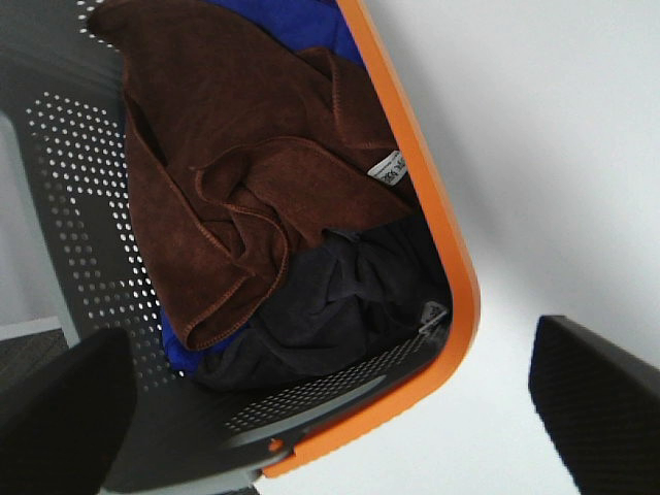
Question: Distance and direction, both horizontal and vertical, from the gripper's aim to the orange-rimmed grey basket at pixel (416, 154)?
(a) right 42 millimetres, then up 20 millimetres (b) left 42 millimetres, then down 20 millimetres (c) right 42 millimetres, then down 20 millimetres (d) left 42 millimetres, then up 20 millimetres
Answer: a

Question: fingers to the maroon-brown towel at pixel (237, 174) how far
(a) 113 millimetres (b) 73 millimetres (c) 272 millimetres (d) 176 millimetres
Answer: c

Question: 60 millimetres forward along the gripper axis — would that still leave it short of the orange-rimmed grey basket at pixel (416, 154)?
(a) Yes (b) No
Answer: a

